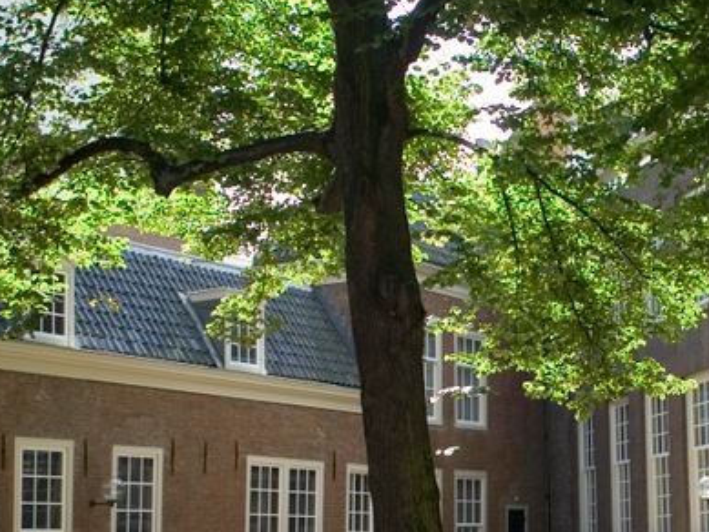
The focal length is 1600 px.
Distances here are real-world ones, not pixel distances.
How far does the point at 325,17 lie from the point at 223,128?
1.65 m

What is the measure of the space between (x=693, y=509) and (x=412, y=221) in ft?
36.4

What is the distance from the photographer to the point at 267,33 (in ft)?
59.8

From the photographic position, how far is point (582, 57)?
16442mm

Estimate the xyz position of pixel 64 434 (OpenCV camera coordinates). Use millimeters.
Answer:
(-4324, 2551, 24605)

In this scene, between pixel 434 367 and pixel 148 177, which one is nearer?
pixel 148 177

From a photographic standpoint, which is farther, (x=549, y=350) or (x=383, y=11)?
(x=549, y=350)

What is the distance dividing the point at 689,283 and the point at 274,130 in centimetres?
538

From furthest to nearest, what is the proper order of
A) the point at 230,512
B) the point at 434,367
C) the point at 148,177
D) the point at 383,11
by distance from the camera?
the point at 434,367
the point at 230,512
the point at 148,177
the point at 383,11

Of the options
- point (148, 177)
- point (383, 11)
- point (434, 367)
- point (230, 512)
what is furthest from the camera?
point (434, 367)

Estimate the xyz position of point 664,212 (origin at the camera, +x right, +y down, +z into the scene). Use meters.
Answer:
(3.37, -0.60, 17.33)

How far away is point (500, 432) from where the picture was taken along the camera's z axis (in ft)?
111

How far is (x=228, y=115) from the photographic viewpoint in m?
17.6

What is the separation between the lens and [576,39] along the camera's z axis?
52.5 feet

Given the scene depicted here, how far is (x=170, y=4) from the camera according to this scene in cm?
1598

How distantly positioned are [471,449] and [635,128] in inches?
755

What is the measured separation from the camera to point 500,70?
16.8m

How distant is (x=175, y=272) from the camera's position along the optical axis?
92.7 ft

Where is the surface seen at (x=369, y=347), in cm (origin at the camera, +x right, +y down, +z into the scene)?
(14, 75, 1486)

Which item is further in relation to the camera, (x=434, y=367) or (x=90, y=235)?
(x=434, y=367)

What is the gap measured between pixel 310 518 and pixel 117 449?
4997 millimetres

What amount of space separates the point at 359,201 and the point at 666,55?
124 inches

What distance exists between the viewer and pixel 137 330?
2603cm
